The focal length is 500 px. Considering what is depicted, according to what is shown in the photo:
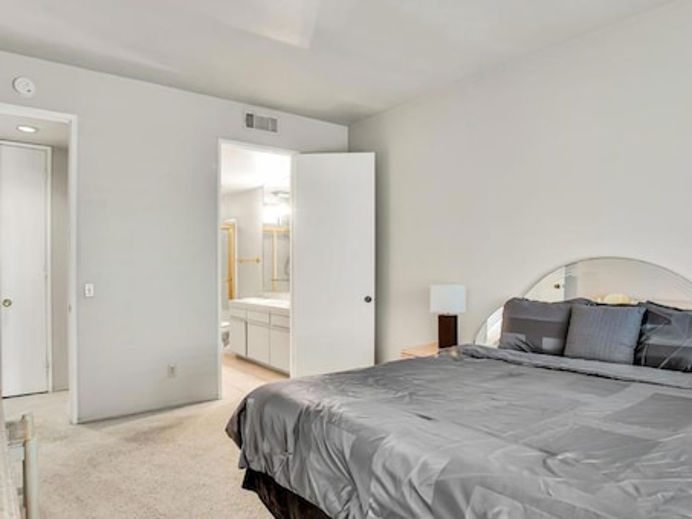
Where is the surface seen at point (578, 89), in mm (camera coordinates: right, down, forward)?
(1549, -1135, 3357)

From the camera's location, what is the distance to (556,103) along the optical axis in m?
3.47

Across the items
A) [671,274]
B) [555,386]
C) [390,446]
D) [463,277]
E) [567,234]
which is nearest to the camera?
[390,446]

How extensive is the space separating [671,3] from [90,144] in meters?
3.95

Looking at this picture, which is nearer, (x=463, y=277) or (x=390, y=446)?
(x=390, y=446)

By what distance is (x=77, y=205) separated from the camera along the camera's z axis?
12.2 feet

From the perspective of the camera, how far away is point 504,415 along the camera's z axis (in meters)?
1.82

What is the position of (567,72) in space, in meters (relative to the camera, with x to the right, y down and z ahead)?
(1.50, -1.27, 3.41)

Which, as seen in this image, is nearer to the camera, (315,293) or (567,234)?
(567,234)

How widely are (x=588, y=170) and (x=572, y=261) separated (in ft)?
2.01

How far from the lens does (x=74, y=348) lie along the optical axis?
367 cm

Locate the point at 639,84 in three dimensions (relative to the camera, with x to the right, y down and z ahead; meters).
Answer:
(1.78, -1.06, 3.06)

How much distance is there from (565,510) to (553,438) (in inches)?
18.0

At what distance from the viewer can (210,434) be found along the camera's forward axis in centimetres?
348

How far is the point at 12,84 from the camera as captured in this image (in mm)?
3477

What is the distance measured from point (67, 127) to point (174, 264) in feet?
4.66

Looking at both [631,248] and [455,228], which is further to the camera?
[455,228]

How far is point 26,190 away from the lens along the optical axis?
4.70 m

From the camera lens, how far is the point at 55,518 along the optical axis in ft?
7.73

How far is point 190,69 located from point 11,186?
2259mm

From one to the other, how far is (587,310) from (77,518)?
2.91 meters

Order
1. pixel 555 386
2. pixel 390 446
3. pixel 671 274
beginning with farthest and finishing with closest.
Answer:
pixel 671 274, pixel 555 386, pixel 390 446

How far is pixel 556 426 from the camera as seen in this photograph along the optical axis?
171 centimetres
